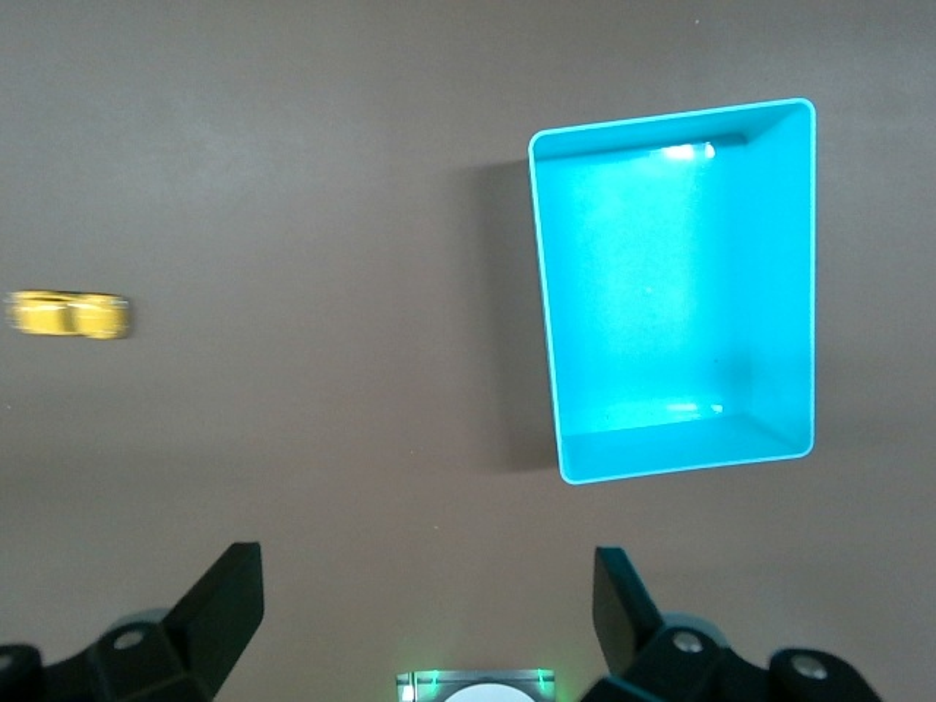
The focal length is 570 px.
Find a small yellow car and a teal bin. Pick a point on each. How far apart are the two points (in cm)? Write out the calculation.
Small yellow car: pixel (69, 315), depth ≈ 60.5 cm
Teal bin: pixel (673, 293), depth ≈ 60.6 cm
Gap in the image plane ≈ 65.1 cm
Depth gap = 60.6 - 60.5 = 0.1 cm
Distance = sqrt(gap in the image plane^2 + depth gap^2) = sqrt(65.1^2 + 0.1^2) = 65.1 cm
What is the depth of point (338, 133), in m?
0.572
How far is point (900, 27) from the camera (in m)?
0.552
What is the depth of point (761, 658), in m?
0.703
